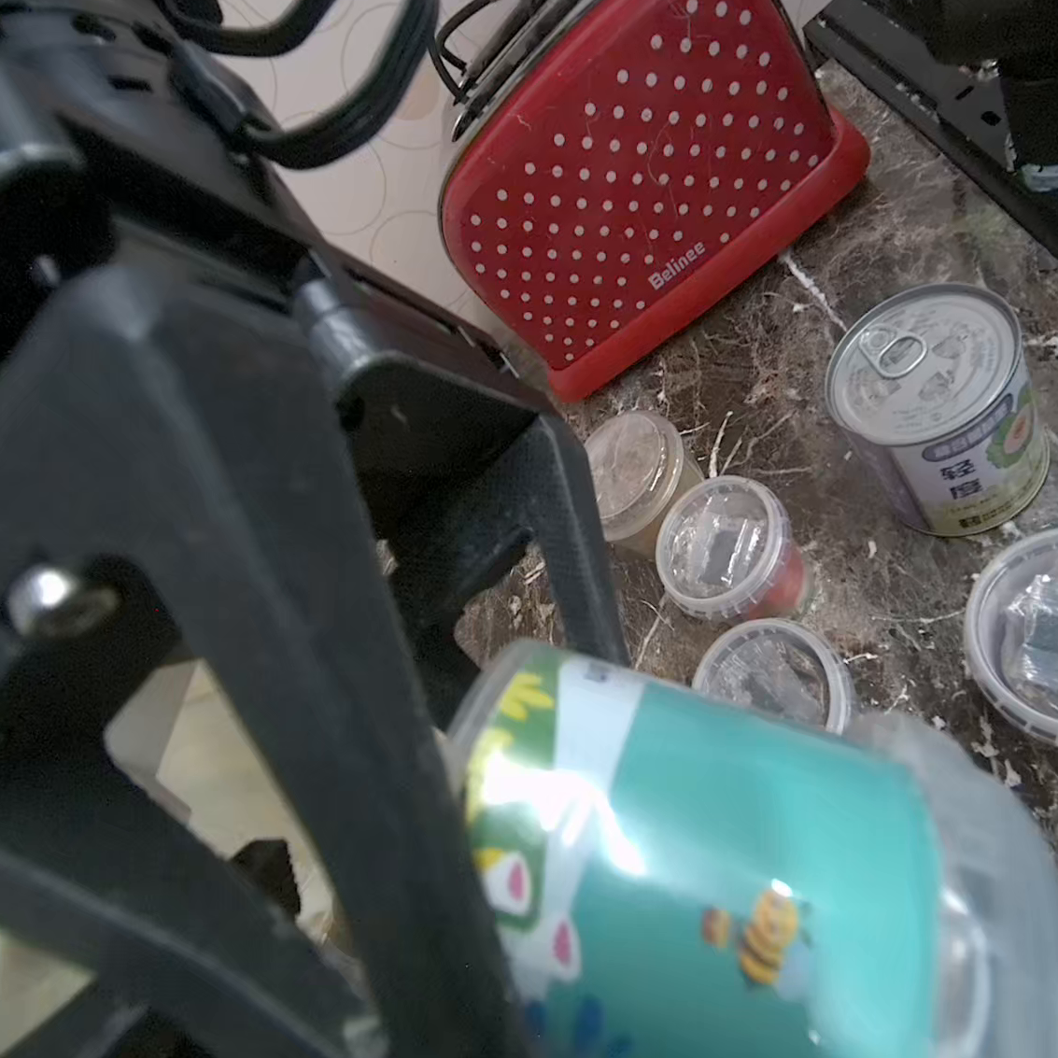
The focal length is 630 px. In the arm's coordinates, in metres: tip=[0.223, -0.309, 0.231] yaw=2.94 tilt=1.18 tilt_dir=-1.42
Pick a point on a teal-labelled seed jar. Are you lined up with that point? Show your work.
Teal-labelled seed jar: at (710, 862)
Going straight down, the gripper lands at: (974, 921)
Error right in the image ≈ 0.031 m, after correcting for the viewing angle (in raw pixels, the point is left of the landing spot)
Error up in the image ≈ -0.003 m
Image right, in the arm's axes = (cos(yaw), sin(yaw)) = (cos(2.94), sin(2.94)) = (-0.980, 0.200)
Image up, in the arm's axes = (-sin(yaw), cos(yaw)) = (-0.200, -0.980)
Move = error right × image right + error up × image up = 0.031 × (-0.980, 0.200) + (-0.003) × (-0.200, -0.980) = (-0.030, 0.009) m
Goal = tip + move = (0.223, -0.309) + (-0.030, 0.009) = (0.193, -0.300) m
Distance to move = √((-0.030)² + 0.009²) = 0.031 m
Lined up (within 0.02 m)? 0.031 ≥ 0.02, so no
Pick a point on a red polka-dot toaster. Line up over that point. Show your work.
Red polka-dot toaster: at (659, 158)
Going straight down, the gripper lands at: (974, 921)
Error right in the image ≈ -0.038 m
Error up in the image ≈ 0.379 m
Image right, in the arm's axes = (cos(yaw), sin(yaw)) = (cos(2.94), sin(2.94)) = (-0.980, 0.200)
Image up, in the arm's axes = (-sin(yaw), cos(yaw)) = (-0.200, -0.980)
Move = error right × image right + error up × image up = -0.038 × (-0.980, 0.200) + 0.379 × (-0.200, -0.980) = (-0.039, -0.379) m
Goal = tip + move = (0.223, -0.309) + (-0.039, -0.379) = (0.184, -0.688) m
Distance to move = √((-0.039)² + (-0.379)²) = 0.381 m
Lined up to begin with (within 0.02 m)? 0.381 ≥ 0.02, so no
